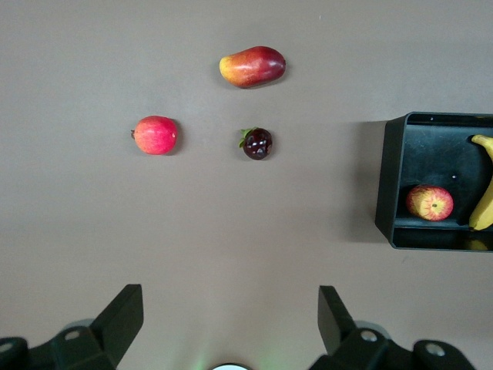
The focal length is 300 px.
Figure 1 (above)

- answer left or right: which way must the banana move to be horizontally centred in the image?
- Left.
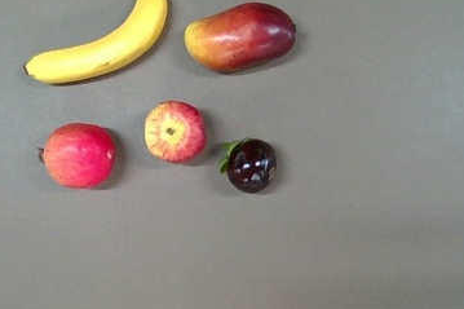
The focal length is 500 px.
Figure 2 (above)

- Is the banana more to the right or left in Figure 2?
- Left.
